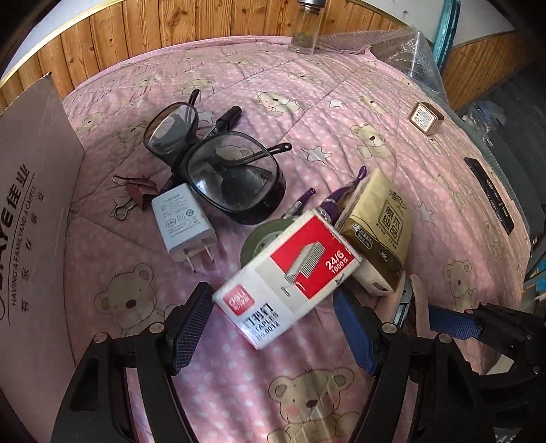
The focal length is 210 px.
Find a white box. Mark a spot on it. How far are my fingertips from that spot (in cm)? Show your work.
Where the fingertips would meet: pixel (272, 285), depth ≈ 13.1 cm
White box: pixel (310, 259), depth ≈ 10.1 cm
Ahead = object depth − fingertip depth = 10.1 − 13.1 = -3.0 cm
Right of the fingertips ≈ 1.8 cm
Down from the fingertips ≈ -2.1 cm
Straight-line distance = √(ahead² + right² + down²) = √((-3.0)² + 1.8² + (-2.1)²) = 4.1 cm
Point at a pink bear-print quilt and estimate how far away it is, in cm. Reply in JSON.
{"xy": [342, 109], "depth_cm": 23.9}
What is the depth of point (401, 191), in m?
0.18
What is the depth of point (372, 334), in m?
0.07
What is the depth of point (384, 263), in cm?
10.9
